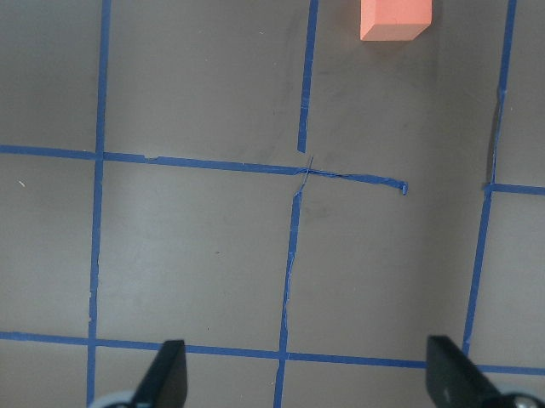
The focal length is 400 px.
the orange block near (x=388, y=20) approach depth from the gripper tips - 277 mm
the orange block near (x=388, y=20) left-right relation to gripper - Right
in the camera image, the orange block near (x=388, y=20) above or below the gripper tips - Above
